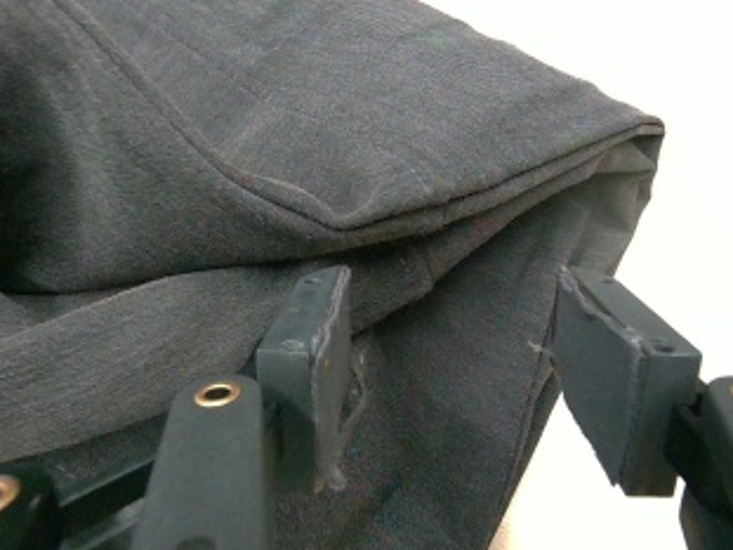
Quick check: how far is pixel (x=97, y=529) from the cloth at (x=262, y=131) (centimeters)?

Straight line: 12.6 cm.

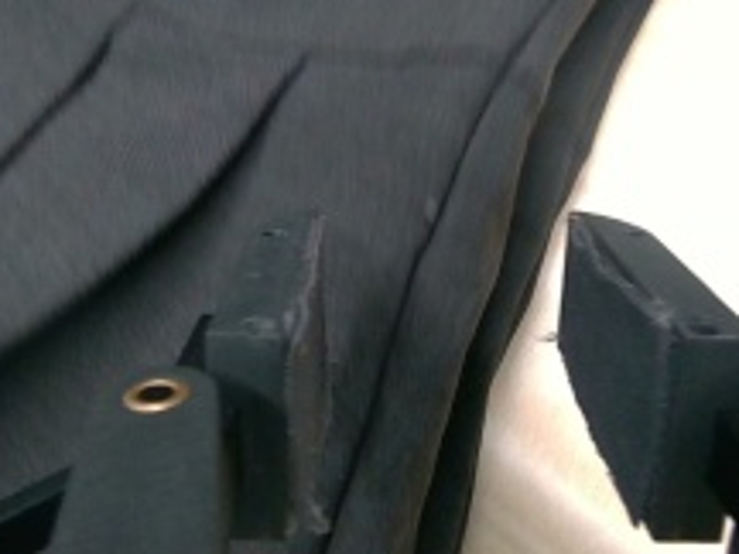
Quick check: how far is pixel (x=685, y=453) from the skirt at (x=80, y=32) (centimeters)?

Straight line: 17.5 cm.

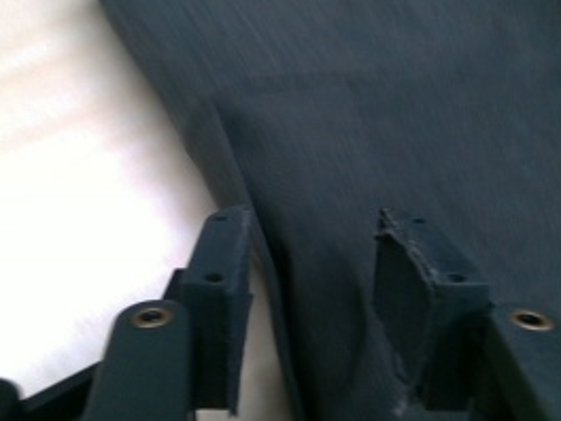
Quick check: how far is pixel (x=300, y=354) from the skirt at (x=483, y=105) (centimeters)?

Straight line: 12.4 cm.

